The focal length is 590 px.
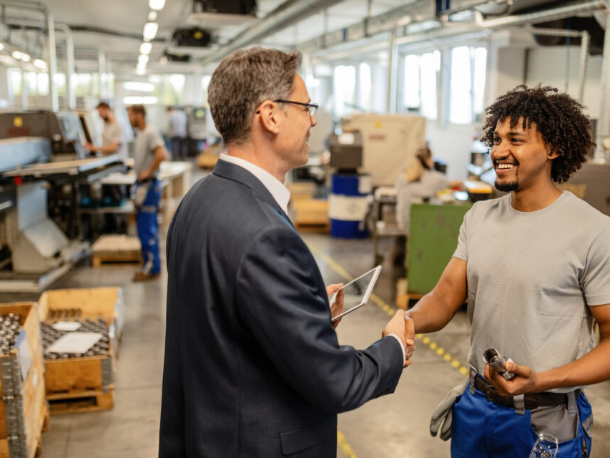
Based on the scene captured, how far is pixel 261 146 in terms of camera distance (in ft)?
4.40

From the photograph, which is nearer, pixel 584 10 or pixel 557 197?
pixel 557 197

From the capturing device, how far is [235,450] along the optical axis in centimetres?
129

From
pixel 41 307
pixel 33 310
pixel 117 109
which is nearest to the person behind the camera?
pixel 33 310

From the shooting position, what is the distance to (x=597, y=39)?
23.2 feet

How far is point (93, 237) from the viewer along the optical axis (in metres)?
8.43

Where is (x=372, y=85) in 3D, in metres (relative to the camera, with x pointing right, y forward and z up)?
(2.08, 18.15, 4.40)

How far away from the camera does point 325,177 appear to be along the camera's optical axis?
11620 millimetres

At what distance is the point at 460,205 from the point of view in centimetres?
547

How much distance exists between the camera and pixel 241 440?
1.28 metres

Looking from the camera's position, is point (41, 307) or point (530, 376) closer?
point (530, 376)

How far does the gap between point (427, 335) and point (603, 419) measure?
1570 millimetres

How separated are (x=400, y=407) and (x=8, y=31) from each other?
37.3ft

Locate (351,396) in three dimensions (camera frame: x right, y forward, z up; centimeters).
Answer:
(10, 126, -36)

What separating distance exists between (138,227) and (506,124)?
5239 millimetres

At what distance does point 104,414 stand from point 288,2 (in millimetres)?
6994

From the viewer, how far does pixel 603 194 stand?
14.7ft

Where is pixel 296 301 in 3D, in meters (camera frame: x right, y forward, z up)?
(-0.02, 1.20, -0.15)

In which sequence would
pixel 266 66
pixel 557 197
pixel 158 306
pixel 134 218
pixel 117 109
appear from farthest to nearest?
1. pixel 117 109
2. pixel 134 218
3. pixel 158 306
4. pixel 557 197
5. pixel 266 66

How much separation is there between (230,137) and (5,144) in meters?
4.92

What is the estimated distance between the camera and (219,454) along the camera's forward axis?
1.31 metres

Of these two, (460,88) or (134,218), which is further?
(460,88)

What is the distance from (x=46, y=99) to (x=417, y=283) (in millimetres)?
13500
